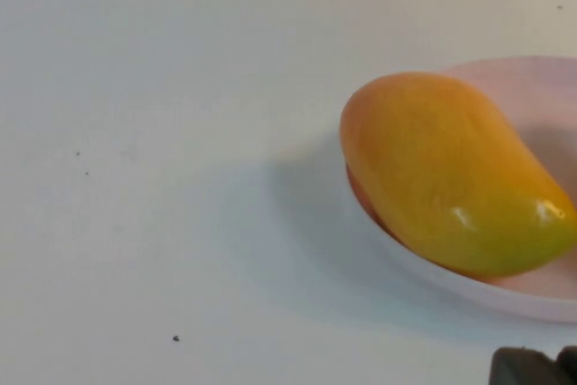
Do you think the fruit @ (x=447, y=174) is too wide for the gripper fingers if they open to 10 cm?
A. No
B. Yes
A. No
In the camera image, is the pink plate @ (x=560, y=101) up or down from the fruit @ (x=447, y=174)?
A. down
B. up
B. up
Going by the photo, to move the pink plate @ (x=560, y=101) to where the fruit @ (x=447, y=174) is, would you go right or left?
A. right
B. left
B. left
